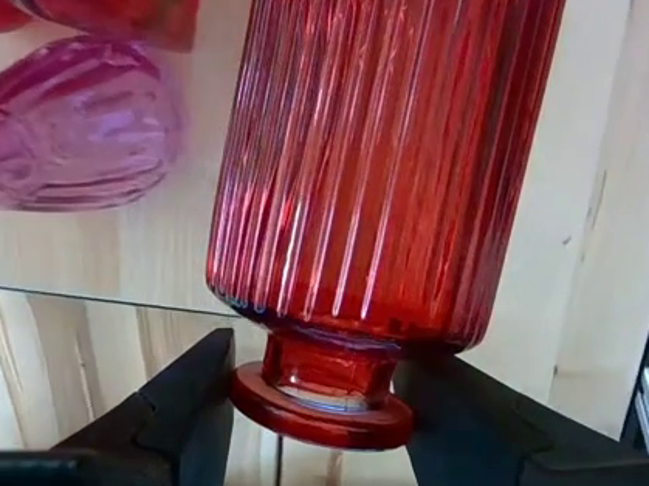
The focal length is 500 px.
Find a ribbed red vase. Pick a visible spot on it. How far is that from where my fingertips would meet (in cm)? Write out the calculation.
Where the fingertips would meet: at (322, 355), depth ≈ 11.0 cm
Ribbed red vase: at (381, 157), depth ≈ 7.6 cm
Ahead = object depth - fingertip depth = 7.6 - 11.0 = -3.4 cm
Right of the fingertips ≈ 0.6 cm
Down from the fingertips ≈ -3.6 cm
Straight-line distance = √(ahead² + right² + down²) = √((-3.4)² + 0.6² + (-3.6)²) = 5.0 cm
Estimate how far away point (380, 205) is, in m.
0.08
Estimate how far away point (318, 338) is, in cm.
8.1
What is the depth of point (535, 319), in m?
0.31
